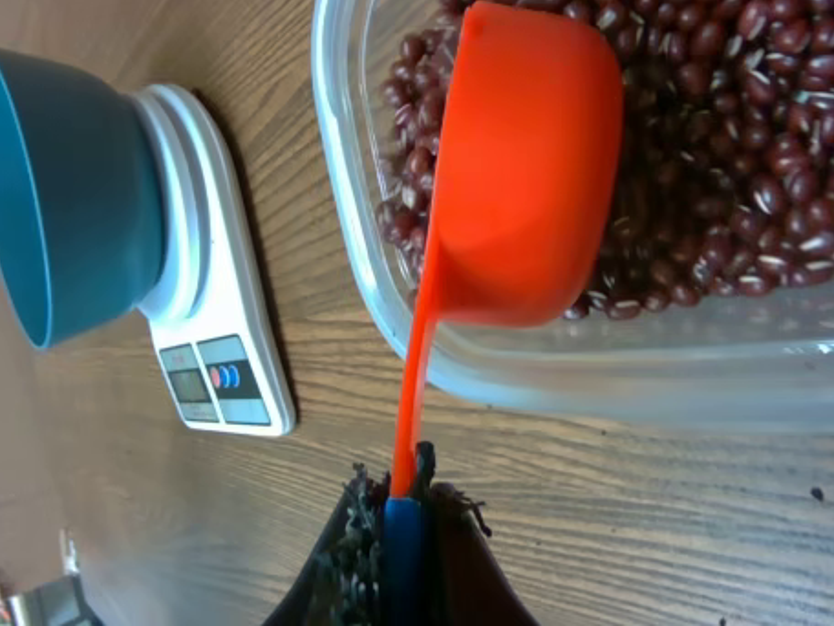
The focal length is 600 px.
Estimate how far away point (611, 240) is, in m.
0.14
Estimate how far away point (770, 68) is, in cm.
12.4
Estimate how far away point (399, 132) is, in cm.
14.9
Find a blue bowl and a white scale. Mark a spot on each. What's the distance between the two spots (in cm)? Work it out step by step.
Blue bowl: at (68, 183), depth ≈ 27.7 cm
White scale: at (202, 306), depth ≈ 35.3 cm
Offset in the image plane ≈ 6.9 cm
Depth offset = 35.3 - 27.7 = 7.6 cm
Distance = sqrt(offset in the image plane^2 + depth offset^2) = sqrt(6.9^2 + 7.6^2) = 10.3 cm
